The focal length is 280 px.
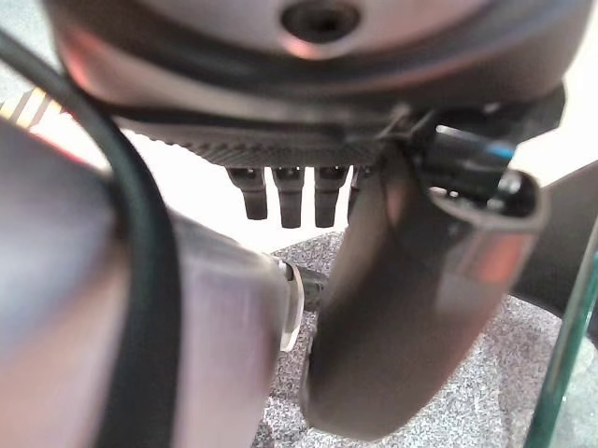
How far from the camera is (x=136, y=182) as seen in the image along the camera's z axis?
65mm

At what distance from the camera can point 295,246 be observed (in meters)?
0.514

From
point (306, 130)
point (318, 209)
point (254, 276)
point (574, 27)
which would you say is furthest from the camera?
point (318, 209)

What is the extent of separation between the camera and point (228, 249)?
9.0cm

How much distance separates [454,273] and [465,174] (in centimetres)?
2.1

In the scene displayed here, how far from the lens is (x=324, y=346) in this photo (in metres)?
0.089

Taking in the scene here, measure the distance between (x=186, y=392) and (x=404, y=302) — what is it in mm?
56

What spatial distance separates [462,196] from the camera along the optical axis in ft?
0.199

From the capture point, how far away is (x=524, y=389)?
0.495m

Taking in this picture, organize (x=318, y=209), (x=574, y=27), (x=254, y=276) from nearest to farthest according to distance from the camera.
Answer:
(x=574, y=27) < (x=254, y=276) < (x=318, y=209)

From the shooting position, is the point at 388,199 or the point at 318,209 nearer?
the point at 388,199

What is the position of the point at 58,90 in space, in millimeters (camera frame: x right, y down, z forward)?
(-56, -33, 62)

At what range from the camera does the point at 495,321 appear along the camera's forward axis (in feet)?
1.695

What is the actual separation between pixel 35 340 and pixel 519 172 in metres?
0.102

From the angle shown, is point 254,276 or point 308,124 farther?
point 254,276

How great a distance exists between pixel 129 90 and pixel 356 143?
5.3 centimetres

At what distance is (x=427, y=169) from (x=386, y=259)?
22 mm

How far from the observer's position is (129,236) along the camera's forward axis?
6.1 cm

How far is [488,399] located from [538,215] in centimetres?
57.5

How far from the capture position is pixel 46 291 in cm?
5.3

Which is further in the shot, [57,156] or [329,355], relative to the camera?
[329,355]

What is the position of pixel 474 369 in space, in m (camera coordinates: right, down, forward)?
(0.280, 0.229, 0.496)

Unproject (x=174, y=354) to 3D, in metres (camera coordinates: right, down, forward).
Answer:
(-0.031, 0.026, 0.063)
